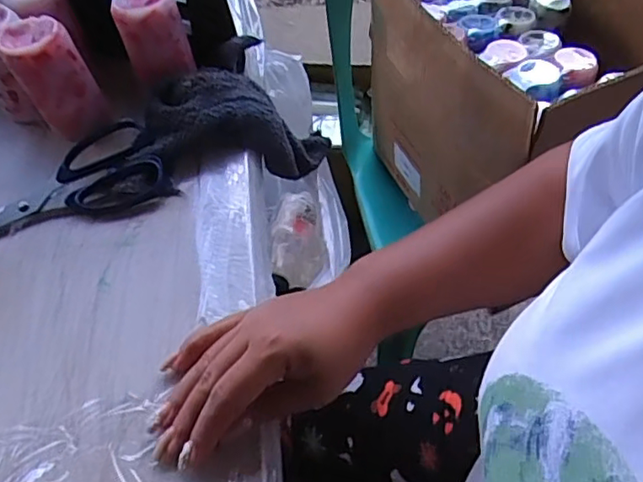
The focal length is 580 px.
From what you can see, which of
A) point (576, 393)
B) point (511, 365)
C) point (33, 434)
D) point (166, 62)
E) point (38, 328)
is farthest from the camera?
point (166, 62)

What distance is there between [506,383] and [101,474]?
237 millimetres

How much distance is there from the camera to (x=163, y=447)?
0.354m

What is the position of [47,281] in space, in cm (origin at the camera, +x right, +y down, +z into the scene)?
(-19.4, 2.8, 44.0)

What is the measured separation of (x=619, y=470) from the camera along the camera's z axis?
0.695 ft

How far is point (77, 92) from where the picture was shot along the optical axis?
0.492 m

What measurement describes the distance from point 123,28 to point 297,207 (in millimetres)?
299

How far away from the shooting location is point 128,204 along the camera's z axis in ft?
1.552

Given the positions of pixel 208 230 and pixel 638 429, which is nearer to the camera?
pixel 638 429

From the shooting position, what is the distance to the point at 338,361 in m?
0.355

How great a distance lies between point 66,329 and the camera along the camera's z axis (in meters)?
0.416

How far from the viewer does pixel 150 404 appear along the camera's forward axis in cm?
37.8

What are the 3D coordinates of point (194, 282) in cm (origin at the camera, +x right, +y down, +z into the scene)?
(-9.0, 2.9, 42.9)

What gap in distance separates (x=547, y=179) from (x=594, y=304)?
0.161 meters

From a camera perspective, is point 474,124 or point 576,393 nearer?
point 576,393

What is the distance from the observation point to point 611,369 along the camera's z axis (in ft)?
0.730

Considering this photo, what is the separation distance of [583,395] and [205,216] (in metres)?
0.312

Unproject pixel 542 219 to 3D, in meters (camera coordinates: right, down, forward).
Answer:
(0.151, -0.015, 0.383)

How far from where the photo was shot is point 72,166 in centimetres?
48.7

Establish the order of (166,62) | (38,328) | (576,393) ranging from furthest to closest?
(166,62), (38,328), (576,393)

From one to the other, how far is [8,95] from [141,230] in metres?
0.184

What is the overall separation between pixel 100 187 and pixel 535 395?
366 millimetres

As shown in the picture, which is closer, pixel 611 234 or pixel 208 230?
pixel 611 234
